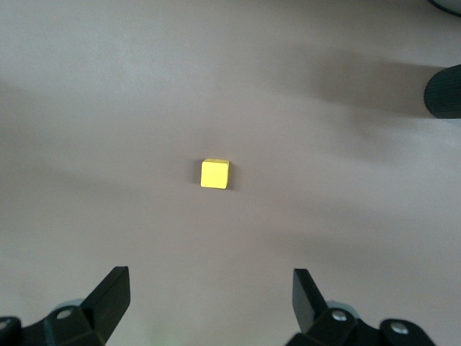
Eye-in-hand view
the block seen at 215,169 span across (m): 0.050
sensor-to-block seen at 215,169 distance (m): 0.535
